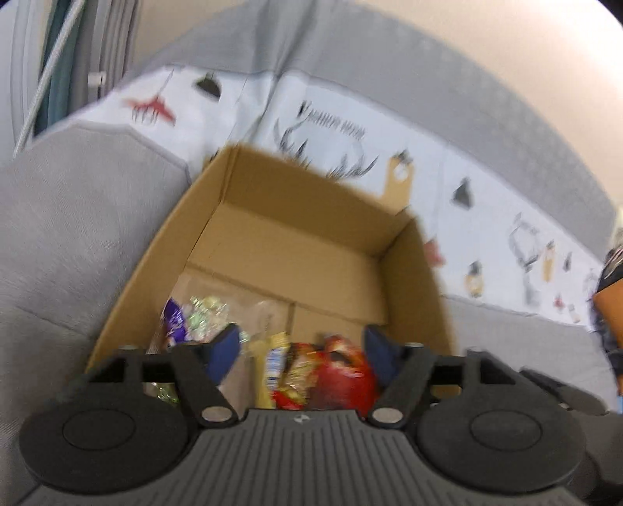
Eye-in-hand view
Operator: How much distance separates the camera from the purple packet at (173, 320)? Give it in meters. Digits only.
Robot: 0.231
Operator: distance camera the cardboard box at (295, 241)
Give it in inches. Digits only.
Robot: 16.4
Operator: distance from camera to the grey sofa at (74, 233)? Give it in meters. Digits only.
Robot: 0.161
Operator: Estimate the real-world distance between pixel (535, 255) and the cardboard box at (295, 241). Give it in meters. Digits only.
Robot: 0.699
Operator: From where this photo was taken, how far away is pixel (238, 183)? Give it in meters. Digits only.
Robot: 0.386
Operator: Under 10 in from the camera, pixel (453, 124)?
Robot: no
